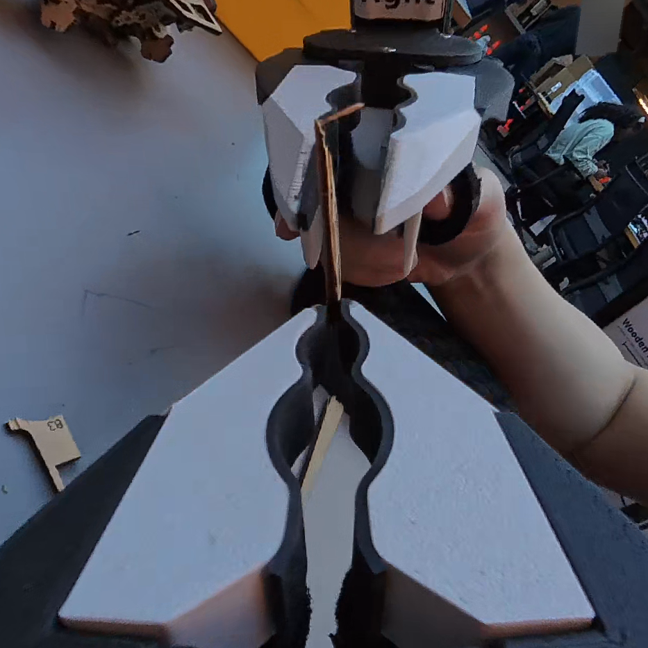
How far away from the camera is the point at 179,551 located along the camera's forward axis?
7.1 cm

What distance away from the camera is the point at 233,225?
0.278 metres

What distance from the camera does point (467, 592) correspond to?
0.064m

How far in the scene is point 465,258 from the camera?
29.4 centimetres

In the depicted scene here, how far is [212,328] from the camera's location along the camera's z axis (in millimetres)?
224

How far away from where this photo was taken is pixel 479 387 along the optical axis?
33.7 centimetres

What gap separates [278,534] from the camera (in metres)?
0.073

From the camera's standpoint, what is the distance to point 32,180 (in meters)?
0.201

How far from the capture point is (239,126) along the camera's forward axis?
0.345 meters
